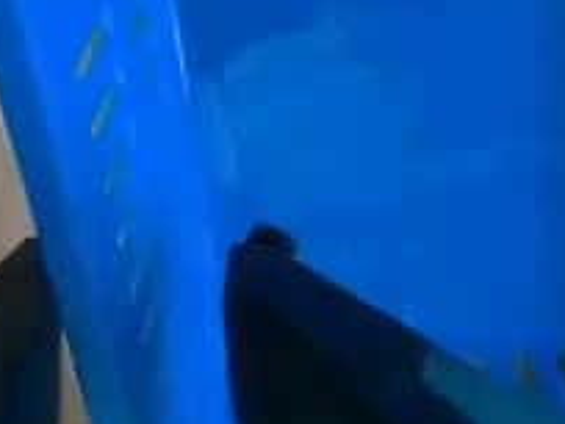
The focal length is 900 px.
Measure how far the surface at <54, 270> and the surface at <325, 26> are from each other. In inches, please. 2.8 in
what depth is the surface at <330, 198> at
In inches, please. 6.0 in
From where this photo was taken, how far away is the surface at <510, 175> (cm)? 15.6 cm
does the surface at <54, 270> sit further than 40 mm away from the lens Yes
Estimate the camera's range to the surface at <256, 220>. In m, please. 0.152 m
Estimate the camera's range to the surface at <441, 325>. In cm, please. 16.9 cm
